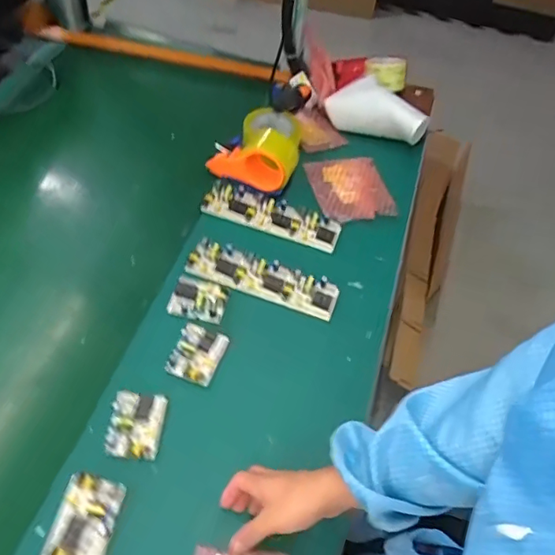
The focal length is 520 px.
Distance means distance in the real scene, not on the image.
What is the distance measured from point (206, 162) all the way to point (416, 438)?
0.698 meters

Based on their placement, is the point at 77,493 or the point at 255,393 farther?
the point at 255,393

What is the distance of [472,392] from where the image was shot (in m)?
0.460

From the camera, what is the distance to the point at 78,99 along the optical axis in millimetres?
1128

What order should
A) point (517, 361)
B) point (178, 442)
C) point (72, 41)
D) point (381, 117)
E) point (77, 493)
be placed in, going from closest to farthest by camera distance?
point (517, 361)
point (77, 493)
point (178, 442)
point (381, 117)
point (72, 41)

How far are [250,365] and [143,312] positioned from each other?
200mm

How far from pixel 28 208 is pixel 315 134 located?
22.14 inches

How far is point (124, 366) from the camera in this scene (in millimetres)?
750

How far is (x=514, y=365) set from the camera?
0.445 meters

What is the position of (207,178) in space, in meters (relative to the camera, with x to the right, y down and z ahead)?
(-0.130, -0.184, 0.964)

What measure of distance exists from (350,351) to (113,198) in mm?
511

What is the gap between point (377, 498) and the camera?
45.1 cm

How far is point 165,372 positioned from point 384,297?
0.361m

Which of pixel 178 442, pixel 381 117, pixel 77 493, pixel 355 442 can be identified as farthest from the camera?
pixel 381 117

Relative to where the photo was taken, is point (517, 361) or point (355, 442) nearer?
point (517, 361)

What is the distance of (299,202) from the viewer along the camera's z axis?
0.919 m

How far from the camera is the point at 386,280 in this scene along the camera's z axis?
0.848 meters

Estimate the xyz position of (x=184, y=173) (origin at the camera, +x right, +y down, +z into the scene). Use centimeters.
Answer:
(-17.5, -19.4, 96.8)

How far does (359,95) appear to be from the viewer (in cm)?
101.2

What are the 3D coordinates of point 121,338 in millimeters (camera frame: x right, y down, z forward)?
(-237, 93, 786)

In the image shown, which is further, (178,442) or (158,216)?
(158,216)

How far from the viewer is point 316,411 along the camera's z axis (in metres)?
0.746

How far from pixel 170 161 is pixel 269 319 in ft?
1.338
